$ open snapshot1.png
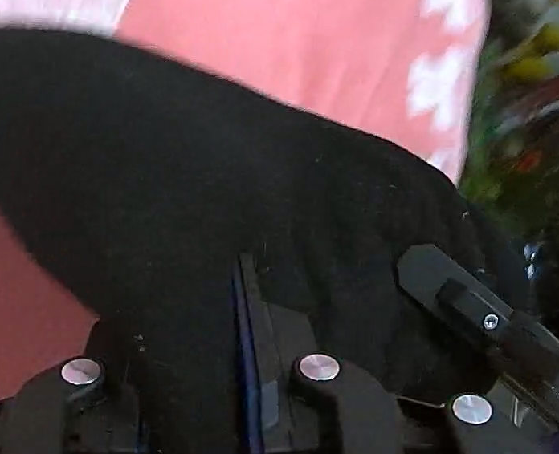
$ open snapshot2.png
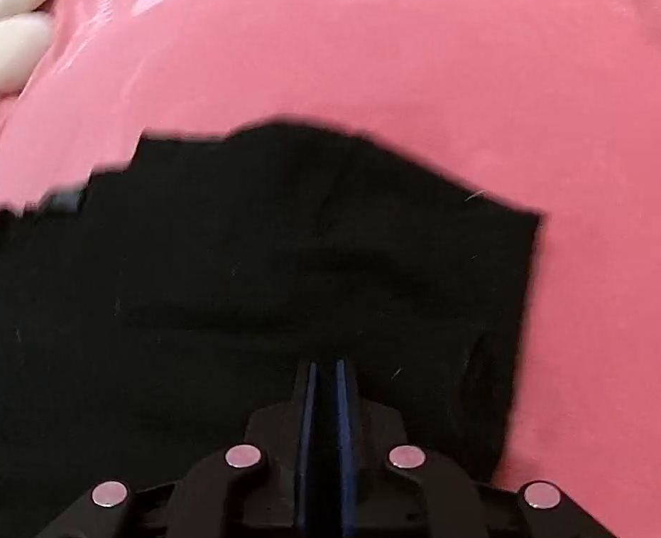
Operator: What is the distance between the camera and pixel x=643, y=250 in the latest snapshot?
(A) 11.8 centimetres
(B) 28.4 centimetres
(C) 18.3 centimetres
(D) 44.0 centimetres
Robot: A
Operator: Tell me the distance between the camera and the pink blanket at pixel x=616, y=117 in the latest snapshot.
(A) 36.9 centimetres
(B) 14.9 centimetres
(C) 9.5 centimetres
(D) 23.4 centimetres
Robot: B
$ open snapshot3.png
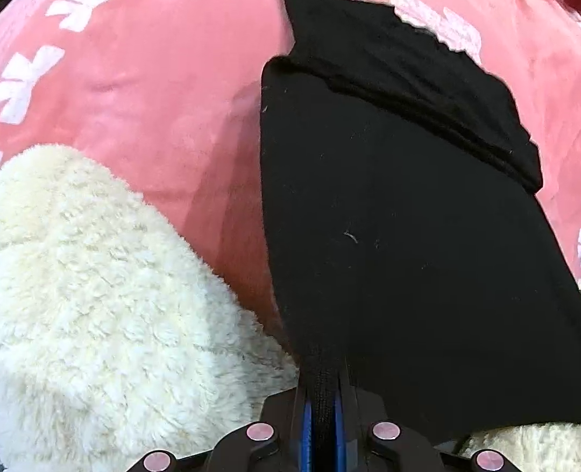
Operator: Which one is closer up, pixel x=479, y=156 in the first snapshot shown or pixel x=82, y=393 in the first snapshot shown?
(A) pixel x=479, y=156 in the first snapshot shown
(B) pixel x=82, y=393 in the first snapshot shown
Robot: B
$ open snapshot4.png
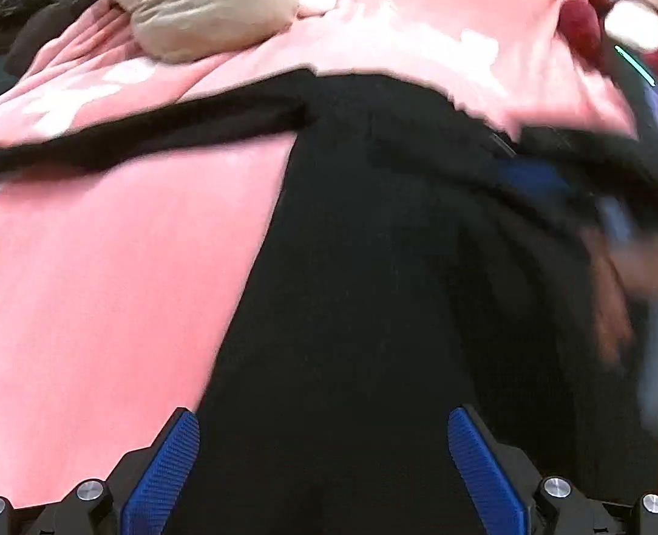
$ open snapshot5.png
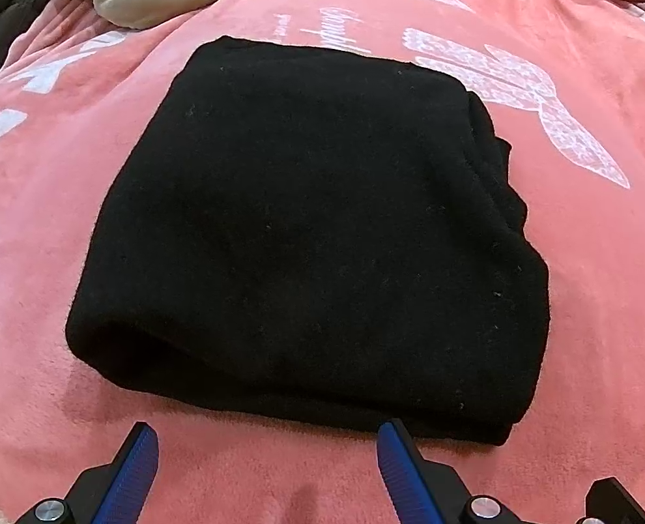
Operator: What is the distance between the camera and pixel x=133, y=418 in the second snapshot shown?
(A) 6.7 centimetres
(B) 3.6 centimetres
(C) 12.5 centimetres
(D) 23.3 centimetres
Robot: C
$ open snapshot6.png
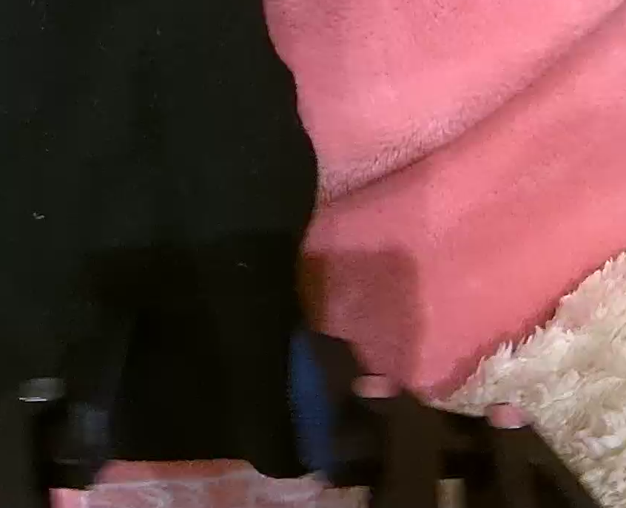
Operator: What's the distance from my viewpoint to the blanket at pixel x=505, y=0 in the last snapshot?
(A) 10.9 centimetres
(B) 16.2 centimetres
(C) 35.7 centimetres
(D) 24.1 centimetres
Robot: A
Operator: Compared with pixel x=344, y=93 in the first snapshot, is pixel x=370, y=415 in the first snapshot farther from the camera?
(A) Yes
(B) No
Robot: B
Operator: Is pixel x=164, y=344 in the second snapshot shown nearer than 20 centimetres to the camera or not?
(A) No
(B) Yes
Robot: B
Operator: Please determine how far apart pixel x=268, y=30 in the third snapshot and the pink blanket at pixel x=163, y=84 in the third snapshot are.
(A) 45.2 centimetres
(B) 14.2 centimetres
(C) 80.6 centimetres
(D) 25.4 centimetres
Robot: B
